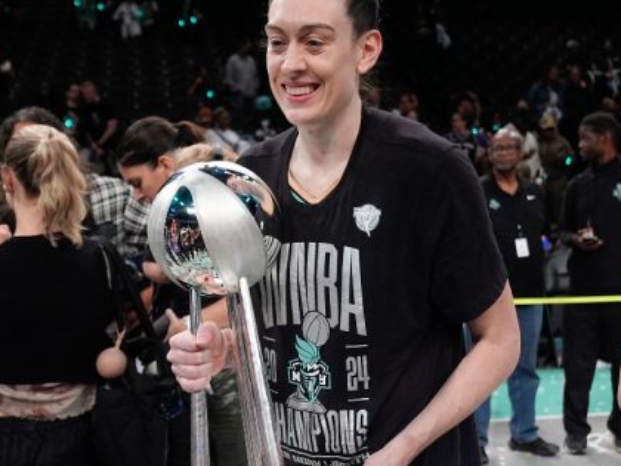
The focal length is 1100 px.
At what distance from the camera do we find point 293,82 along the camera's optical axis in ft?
6.27

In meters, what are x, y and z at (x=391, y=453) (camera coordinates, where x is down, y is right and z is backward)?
(0.35, 0.13, -1.77)

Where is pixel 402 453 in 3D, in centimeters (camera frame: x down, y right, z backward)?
(36, 15, -178)

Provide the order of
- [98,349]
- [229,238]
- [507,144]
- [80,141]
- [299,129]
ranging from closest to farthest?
[229,238]
[299,129]
[98,349]
[507,144]
[80,141]

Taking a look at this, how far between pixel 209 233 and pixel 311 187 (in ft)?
1.25

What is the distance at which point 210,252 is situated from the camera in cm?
168

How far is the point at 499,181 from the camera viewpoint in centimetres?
613

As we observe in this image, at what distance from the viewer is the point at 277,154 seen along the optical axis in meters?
2.11

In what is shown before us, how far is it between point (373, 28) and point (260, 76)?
14.5 metres

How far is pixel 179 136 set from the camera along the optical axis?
4.87 meters

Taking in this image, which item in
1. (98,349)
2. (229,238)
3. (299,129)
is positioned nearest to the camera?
(229,238)

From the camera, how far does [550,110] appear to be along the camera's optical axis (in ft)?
45.9

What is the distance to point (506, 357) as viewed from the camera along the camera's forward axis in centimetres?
195

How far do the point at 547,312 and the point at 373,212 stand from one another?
6.43m

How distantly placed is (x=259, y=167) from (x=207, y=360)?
485 millimetres

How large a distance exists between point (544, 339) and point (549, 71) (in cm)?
939

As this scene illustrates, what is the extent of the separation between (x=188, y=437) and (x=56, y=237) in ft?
2.48

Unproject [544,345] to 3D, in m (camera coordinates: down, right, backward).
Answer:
(0.84, 1.75, -8.15)

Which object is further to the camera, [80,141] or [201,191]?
[80,141]

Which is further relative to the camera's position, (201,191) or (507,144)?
(507,144)

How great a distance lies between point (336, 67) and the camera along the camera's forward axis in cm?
190

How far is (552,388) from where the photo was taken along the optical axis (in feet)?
24.3

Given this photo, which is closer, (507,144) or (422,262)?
(422,262)
